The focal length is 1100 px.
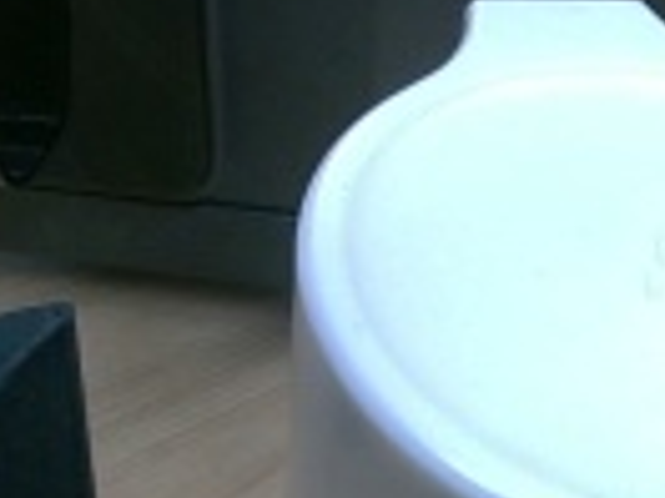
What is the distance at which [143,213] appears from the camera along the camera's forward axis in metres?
0.243

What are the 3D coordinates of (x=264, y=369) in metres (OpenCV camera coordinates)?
(-0.015, 0.028, 0.256)

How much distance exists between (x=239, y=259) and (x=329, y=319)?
6.37 inches

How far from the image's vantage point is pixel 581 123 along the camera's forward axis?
0.348ft

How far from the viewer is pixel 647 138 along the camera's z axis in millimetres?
105

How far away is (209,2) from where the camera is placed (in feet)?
0.671

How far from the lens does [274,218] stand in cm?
23.8

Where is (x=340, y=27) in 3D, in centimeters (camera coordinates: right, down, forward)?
(0.2, -4.1, 20.5)

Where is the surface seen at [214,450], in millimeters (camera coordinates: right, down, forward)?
(-25, 43, 237)

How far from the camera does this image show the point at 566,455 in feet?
0.250

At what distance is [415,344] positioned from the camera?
8.3cm

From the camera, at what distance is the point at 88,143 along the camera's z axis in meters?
0.228

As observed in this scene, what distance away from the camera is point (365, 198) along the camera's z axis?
0.096 meters
